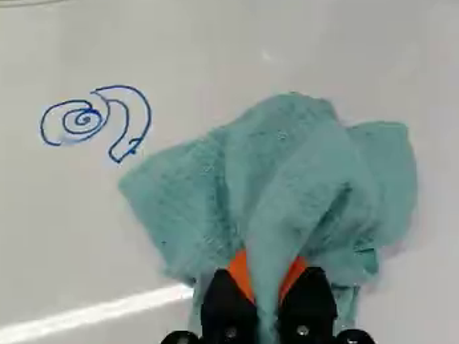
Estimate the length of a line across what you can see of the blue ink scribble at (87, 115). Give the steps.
Real size ≈ 8.6 cm
Edges: (50, 106), (148, 131)
Size in the image = √((148 - 50)² + (131 - 106)²) = 101 px
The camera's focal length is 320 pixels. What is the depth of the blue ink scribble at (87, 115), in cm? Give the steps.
Distance = focal length · real size / size in the image = 320 · 8.6 / 101 = 27.2 cm
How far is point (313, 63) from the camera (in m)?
0.290
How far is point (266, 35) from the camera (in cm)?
30.3
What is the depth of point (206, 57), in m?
0.288
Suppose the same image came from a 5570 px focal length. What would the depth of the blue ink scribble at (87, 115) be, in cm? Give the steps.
Distance = focal length · real size / size in the image = 5570 · 8.6 / 101 = 474.3 cm
